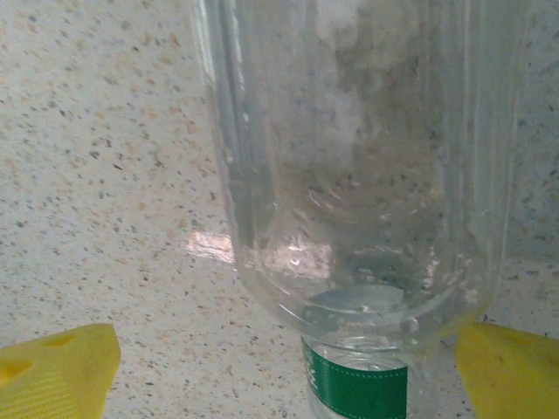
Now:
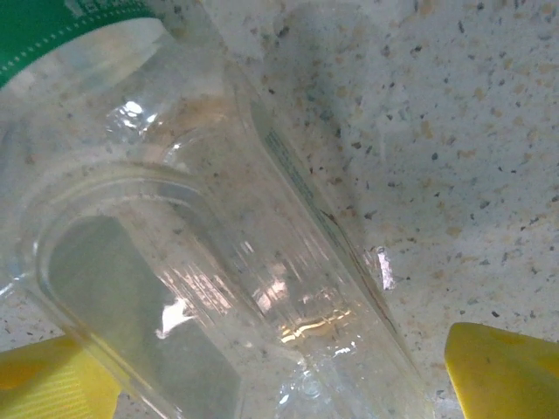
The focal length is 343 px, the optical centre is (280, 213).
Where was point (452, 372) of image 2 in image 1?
on the gripper
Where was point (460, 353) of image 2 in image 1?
on the gripper
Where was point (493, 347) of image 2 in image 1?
on the gripper
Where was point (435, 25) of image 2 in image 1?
out of view
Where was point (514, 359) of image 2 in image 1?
on the gripper
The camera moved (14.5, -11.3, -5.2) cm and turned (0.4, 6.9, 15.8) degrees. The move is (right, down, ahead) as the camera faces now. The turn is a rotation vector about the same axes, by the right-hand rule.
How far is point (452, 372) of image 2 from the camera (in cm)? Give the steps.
In image 1: it moves with the camera, so can't triangulate
Depth by eye ≈ 9.1 cm
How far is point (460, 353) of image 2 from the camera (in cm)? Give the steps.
In image 1: it moves with the camera, so can't triangulate
Depth by eye ≈ 8.7 cm
